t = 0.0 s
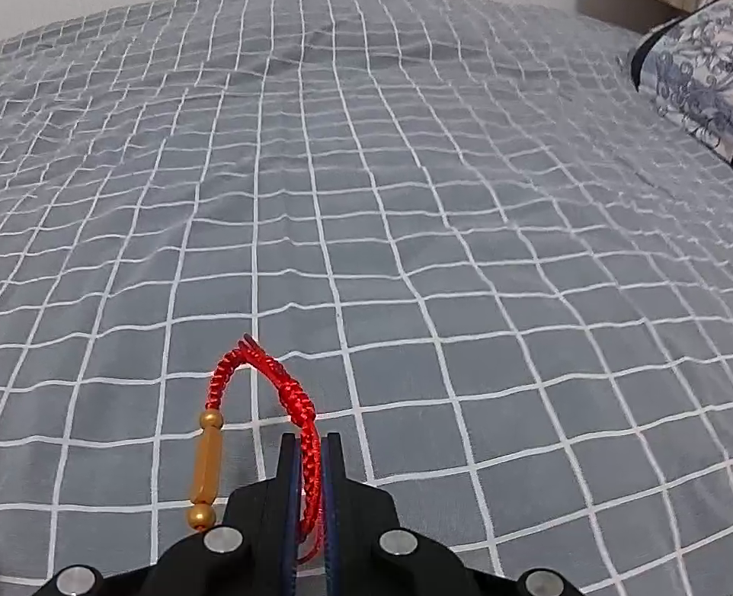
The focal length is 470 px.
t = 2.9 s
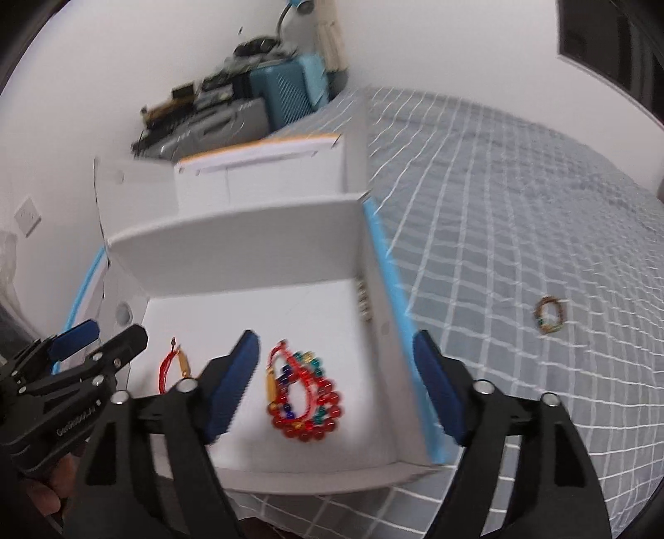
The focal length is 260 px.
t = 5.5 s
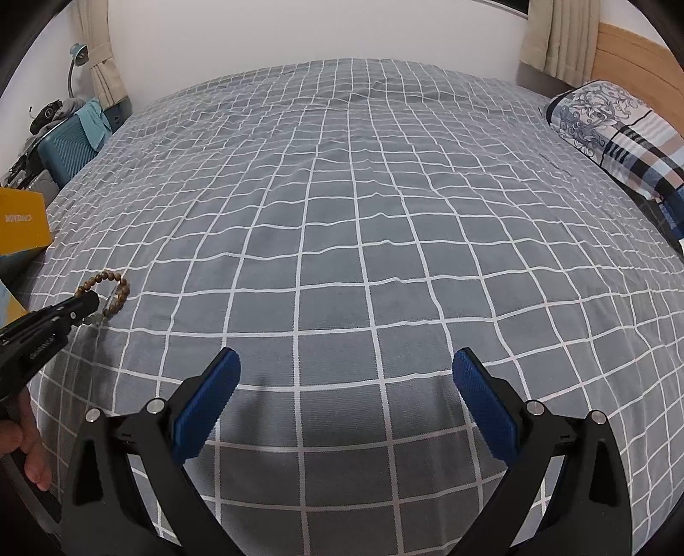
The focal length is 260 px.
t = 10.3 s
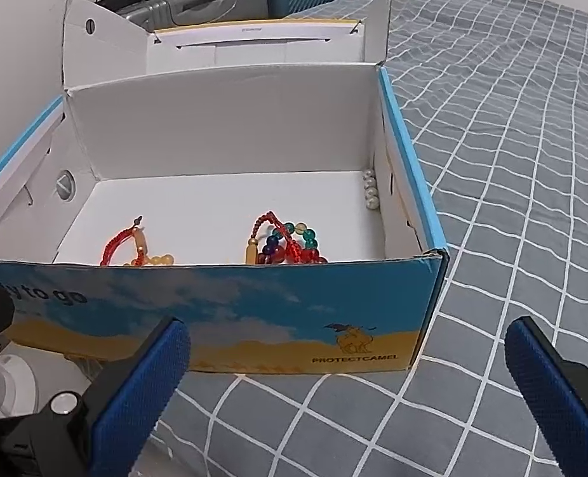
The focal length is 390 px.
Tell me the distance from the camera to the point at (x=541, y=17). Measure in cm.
~78.6 cm
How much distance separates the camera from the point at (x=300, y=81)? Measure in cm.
~33.5 cm
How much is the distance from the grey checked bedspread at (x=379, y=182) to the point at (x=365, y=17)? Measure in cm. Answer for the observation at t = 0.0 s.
~46.3 cm
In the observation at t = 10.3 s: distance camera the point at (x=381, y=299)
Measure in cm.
~18.5 cm
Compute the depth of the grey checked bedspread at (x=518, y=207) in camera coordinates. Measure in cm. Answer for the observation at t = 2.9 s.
~43.9 cm
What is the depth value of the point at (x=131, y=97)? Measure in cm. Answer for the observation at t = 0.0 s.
~53.7 cm
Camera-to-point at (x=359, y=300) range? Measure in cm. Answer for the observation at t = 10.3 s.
~18.5 cm
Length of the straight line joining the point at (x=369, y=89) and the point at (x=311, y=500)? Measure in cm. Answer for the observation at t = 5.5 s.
~78.8 cm
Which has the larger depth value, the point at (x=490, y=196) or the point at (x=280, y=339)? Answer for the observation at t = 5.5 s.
the point at (x=490, y=196)
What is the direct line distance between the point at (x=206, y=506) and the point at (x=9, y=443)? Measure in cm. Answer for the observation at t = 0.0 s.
~15.1 cm
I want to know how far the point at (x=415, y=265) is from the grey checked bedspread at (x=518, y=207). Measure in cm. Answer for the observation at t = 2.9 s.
~32.9 cm
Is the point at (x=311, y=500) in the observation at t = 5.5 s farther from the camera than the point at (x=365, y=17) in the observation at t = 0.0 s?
no
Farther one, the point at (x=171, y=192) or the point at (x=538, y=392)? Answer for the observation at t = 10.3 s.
the point at (x=171, y=192)
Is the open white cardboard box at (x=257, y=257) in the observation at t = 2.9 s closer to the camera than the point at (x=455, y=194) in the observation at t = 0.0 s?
yes
